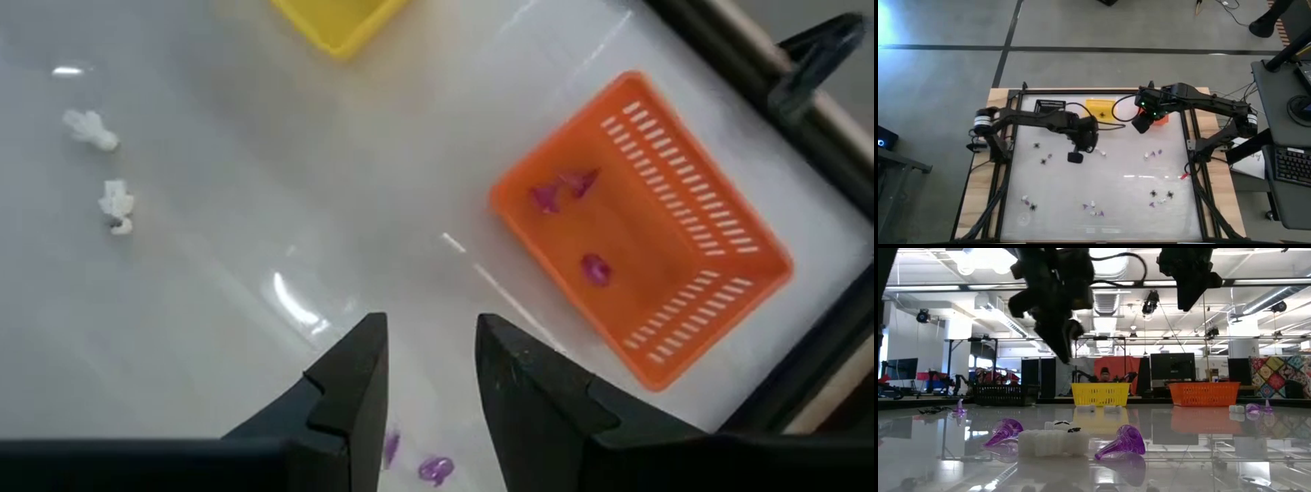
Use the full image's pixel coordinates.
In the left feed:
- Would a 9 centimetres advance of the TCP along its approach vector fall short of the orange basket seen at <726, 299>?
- Yep
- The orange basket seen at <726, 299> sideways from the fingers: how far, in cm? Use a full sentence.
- Laterally, the orange basket seen at <726, 299> lies away from the gripper tips by 19.0 centimetres right.
